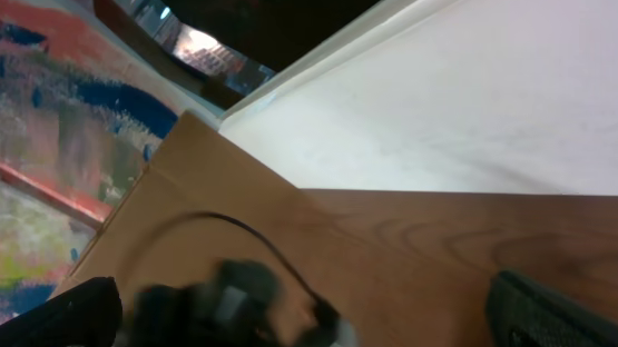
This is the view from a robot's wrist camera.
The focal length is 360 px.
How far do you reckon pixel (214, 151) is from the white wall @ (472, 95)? 904 millimetres
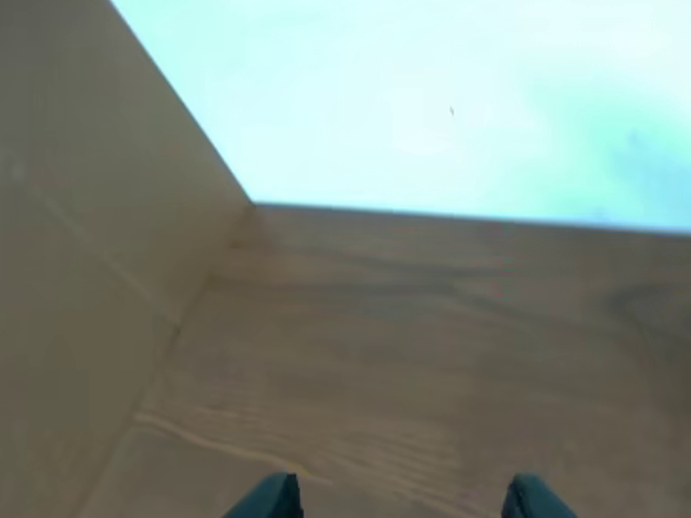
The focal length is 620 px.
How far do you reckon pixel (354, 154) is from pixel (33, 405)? 452 millimetres
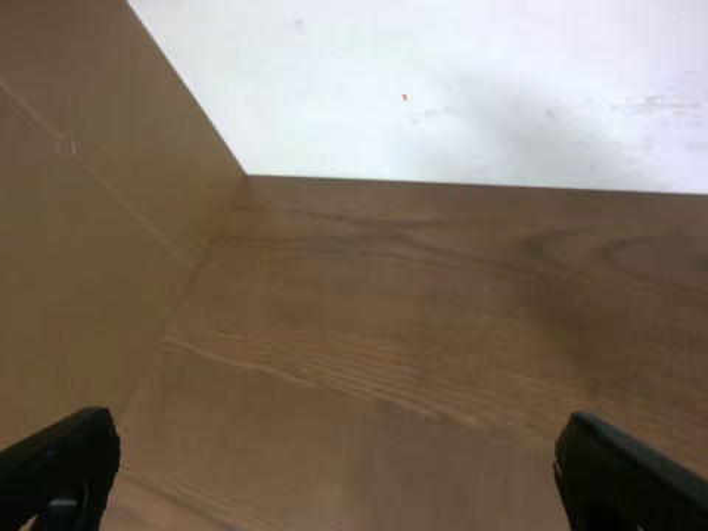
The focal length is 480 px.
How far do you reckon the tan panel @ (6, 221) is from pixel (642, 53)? 721 millimetres
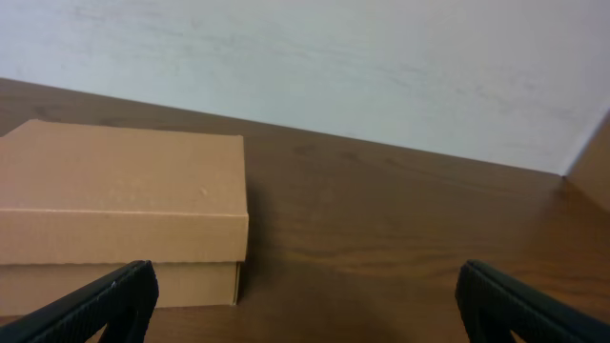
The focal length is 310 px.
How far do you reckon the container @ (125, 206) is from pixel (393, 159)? 471 millimetres
